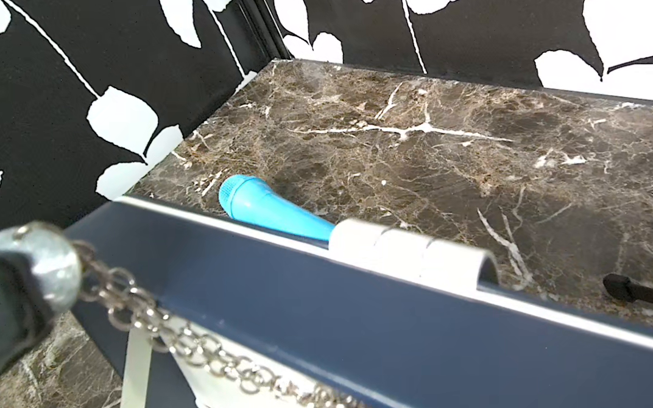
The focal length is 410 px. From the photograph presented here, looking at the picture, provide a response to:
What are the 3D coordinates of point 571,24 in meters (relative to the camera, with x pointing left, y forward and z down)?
(-0.249, 0.374, -0.169)

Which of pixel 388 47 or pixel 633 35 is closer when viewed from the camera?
pixel 633 35

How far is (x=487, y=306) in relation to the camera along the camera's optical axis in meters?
0.08

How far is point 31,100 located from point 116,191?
0.484ft

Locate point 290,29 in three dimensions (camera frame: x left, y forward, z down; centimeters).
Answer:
(5.7, 68.0, -27.5)

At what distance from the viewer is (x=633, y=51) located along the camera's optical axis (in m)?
0.35

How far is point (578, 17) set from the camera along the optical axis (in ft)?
1.19

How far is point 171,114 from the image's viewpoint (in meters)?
0.65

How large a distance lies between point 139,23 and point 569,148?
0.56 meters

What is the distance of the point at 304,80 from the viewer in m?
0.62

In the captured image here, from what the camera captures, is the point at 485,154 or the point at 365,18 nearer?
the point at 485,154

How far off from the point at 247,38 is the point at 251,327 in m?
0.68

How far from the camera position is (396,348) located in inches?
3.04

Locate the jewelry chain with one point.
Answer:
[201,354]

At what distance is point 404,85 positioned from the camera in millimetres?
516

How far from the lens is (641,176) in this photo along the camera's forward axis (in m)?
0.31

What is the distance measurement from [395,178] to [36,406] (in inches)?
14.83
